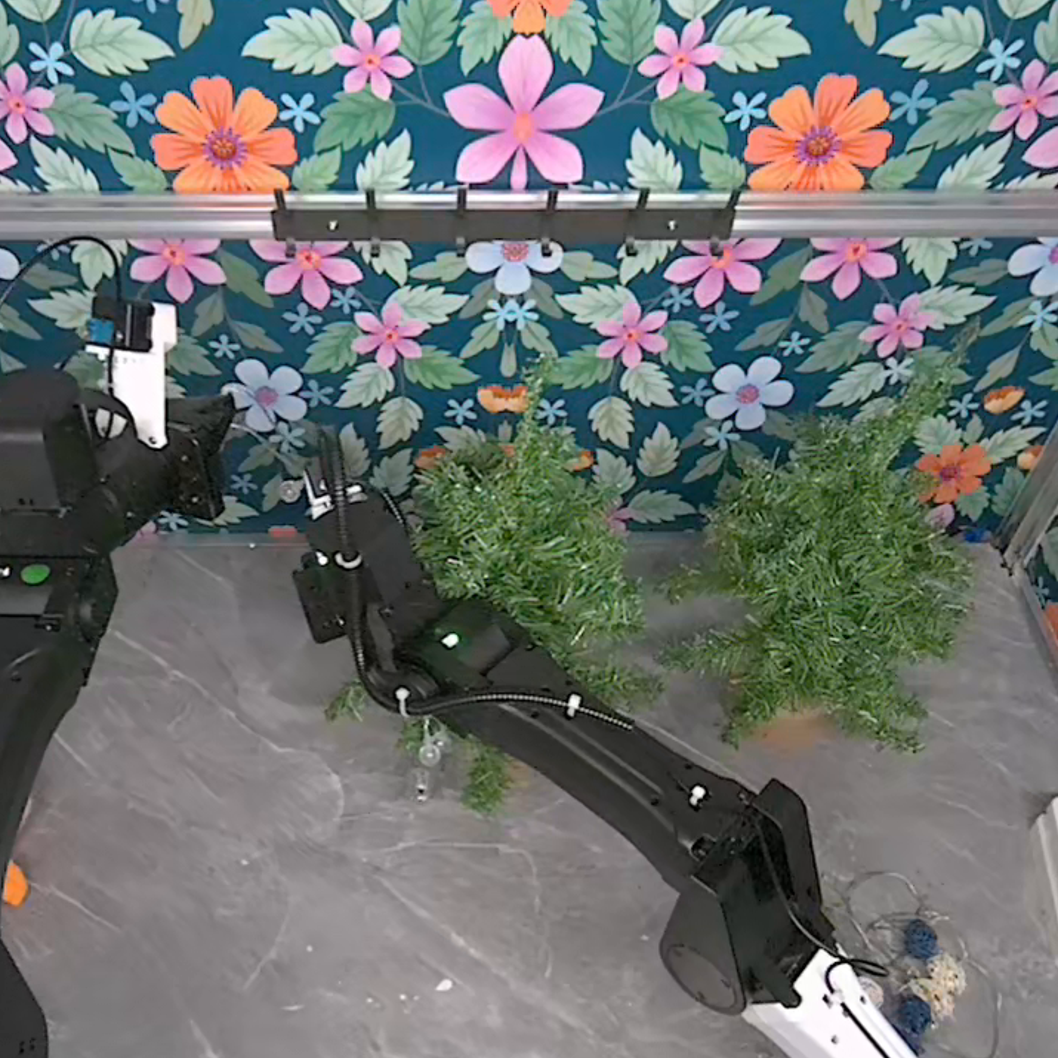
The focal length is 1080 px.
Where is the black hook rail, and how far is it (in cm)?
(293, 225), 93.3 cm
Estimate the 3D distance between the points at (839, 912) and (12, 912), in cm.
71.7
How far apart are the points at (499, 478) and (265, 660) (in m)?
0.44
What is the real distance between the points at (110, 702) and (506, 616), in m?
0.49
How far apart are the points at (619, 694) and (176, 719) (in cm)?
43.8
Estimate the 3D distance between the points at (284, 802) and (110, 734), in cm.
19.6
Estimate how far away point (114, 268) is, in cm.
100.2
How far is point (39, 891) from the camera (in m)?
0.96
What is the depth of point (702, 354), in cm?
108.6
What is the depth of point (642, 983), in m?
0.91
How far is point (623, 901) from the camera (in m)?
0.95
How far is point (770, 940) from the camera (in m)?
0.66
